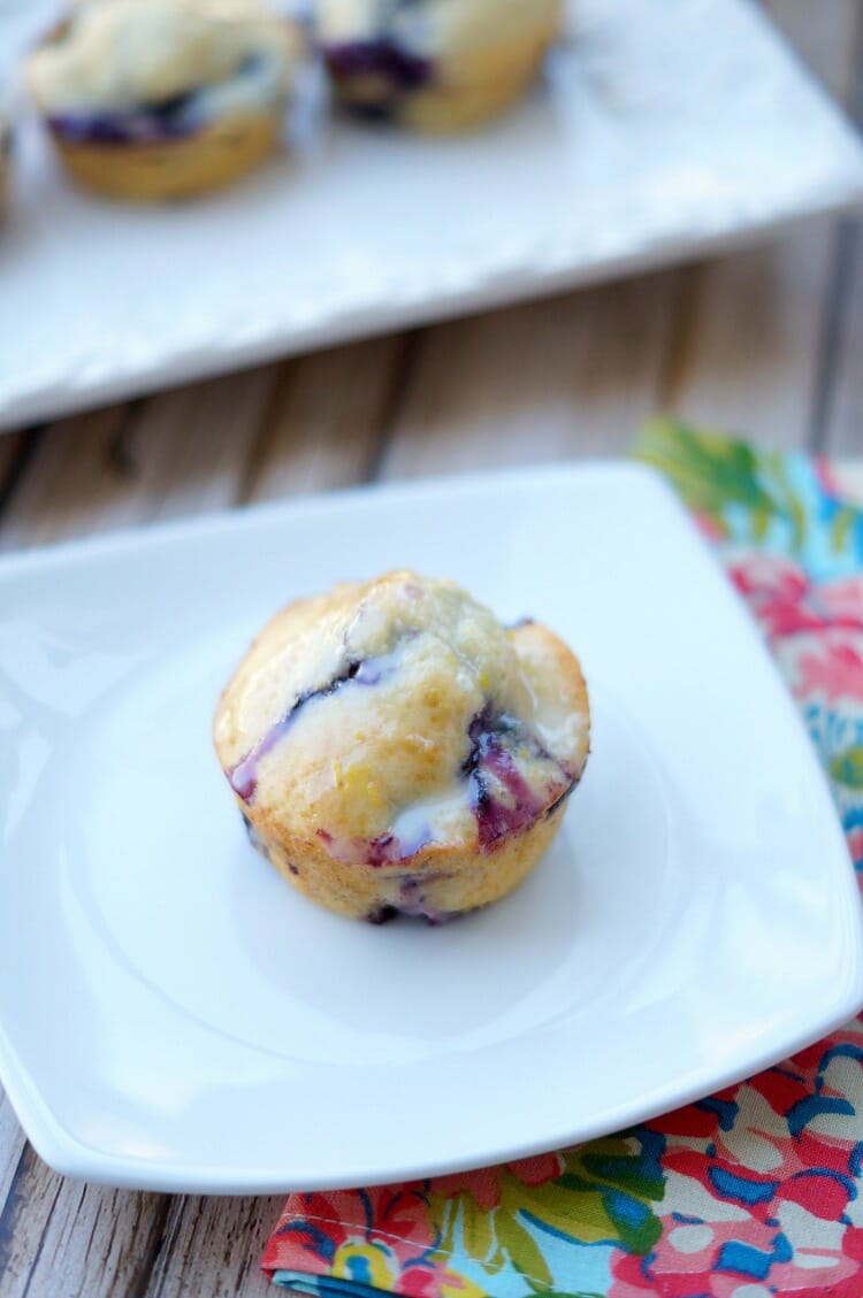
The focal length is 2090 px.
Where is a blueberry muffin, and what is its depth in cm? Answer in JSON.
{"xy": [402, 747], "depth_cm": 38.6}
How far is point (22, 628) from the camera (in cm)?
43.7
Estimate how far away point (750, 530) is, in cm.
50.7
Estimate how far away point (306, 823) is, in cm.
38.8
